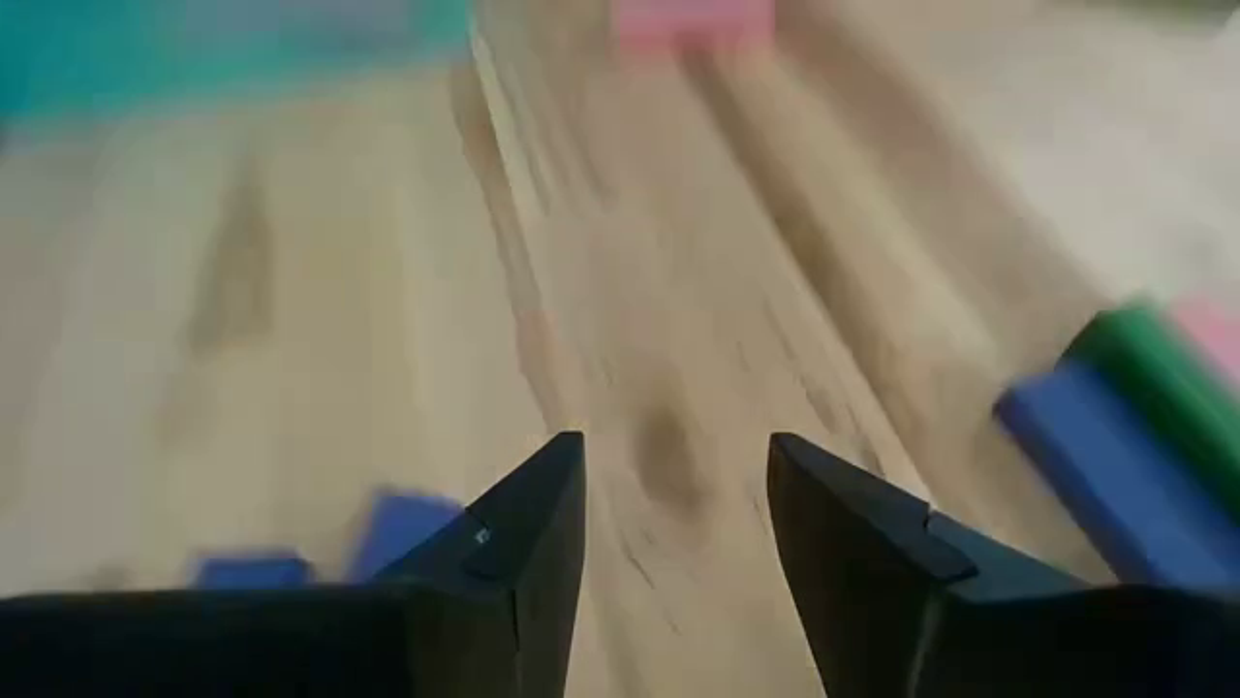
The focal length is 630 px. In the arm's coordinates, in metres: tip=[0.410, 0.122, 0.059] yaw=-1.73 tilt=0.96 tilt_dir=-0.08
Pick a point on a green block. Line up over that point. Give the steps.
Green block: at (1130, 342)
Spot straight below the gripper: (703, 564)
Error right in the picture ≈ 0.116 m
Error up in the picture ≈ 0.049 m
Picture right, in the arm's axes = (cos(yaw), sin(yaw)) = (cos(-1.73), sin(-1.73)) = (-0.159, -0.987)
Picture up, in the arm's axes = (-sin(yaw), cos(yaw)) = (0.987, -0.159)
Move = error right · picture right + error up · picture up = 0.116 · (-0.159, -0.987) + 0.049 · (0.987, -0.159) = (0.030, -0.122) m
New position = tip + move = (0.410, 0.122) + (0.030, -0.122) = (0.440, 0.000) m
Distance to move = √(0.030² + (-0.122)²) = 0.126 m
Lined up before the move (within 0.02 m)? 0.126 ≥ 0.02, so no
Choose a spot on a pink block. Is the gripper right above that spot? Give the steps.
Pink block: at (1208, 326)
Spot straight below the gripper: (703, 564)
Error right in the picture ≈ 0.151 m
Error up in the picture ≈ 0.063 m
Picture right, in the arm's axes = (cos(yaw), sin(yaw)) = (cos(-1.73), sin(-1.73)) = (-0.159, -0.987)
Picture up, in the arm's axes = (-sin(yaw), cos(yaw)) = (0.987, -0.159)
Move = error right · picture right + error up · picture up = 0.151 · (-0.159, -0.987) + 0.063 · (0.987, -0.159) = (0.038, -0.159) m
New position = tip + move = (0.410, 0.122) + (0.038, -0.159) = (0.448, -0.037) m
Distance to move = √(0.038² + (-0.159)²) = 0.163 m
Lined up (within 0.02 m)? 0.163 ≥ 0.02, so no
